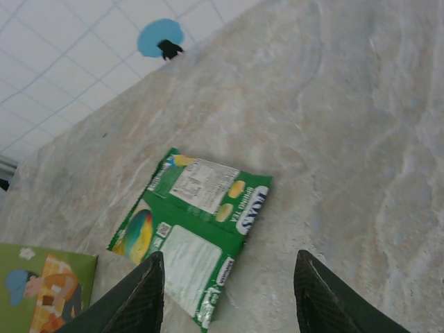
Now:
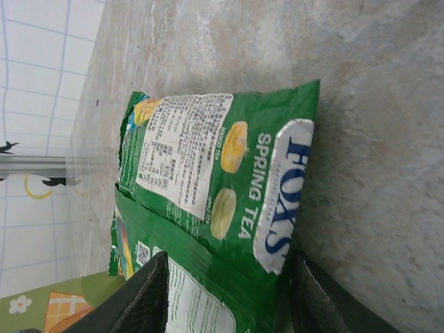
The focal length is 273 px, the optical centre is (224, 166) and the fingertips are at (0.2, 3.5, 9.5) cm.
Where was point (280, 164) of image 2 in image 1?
[254, 198]
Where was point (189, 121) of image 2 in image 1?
[213, 173]
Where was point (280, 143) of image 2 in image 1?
[255, 191]
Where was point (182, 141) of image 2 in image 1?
[207, 181]
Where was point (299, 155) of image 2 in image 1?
[261, 197]
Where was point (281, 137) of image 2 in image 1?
[256, 190]
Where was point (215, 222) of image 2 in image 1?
[219, 215]
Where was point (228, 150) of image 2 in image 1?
[233, 189]
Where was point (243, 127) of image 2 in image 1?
[243, 183]
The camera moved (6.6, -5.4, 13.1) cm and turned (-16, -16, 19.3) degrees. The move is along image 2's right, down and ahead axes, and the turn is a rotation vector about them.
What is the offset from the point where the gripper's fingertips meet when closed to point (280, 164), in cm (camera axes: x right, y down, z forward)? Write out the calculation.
Same point in image 1: (254, 198)
Lens distortion: small
Without the rotation = (254, 198) rotated by (16, 16, -19.3) degrees = (332, 95)
Parallax in y = 95 − 164 = -69 px
Pixels from centre = 95 − 166 = -71 px
Depth = (focal length × move down − pixels from centre × move ahead) / parallax = (273 × (-5.4) − (-71) × 13.1) / (-69) = (-1474.2 − (-930.1)) / (-69) = -544.1 / (-69) = 7.9 cm
Right of the camera = (x − centre x) × depth / focal length = (280 − 224) × 7.9 / 273 = 1.6 cm
Down from the camera = (y − centre y) × depth / focal length = (164 − 166) × 7.9 / 273 = -0.1 cm
Offset = (right, down, depth) − fingertips = (1.6, -0.1, 7.9) − (0.2, 3.5, 9.5) = (1.4, -3.6, -1.6) cm
Between the fingers? no
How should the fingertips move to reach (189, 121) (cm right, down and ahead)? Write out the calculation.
Same point in image 1: (213, 173)
Lens distortion: small
Without the rotation = (213, 173) rotated by (16, 16, -19.3) degrees = (280, 85)
Parallax in x = 280 − 189 = 91 px
Pixels from centre = 280 − 224 = 56 px
Depth = (focal length × move right − pixels from centre × move ahead) / parallax = (273 × 6.6 − 56 × 13.1) / 91 = (1801.8 − 733.6) / 91 = 1068.2 / 91 = 11.7 cm
Right of the camera = (x − centre x) × depth / focal length = (189 − 224) × 11.7 / 273 = -1.5 cm
Down from the camera = (y − centre y) × depth / focal length = (121 − 166) × 11.7 / 273 = -1.9 cm
Offset = (right, down, depth) − fingertips = (-1.5, -1.9, 11.7) − (0.2, 3.5, 9.5) = (-1.7, -5.4, 2.2) cm
Between the fingers? no
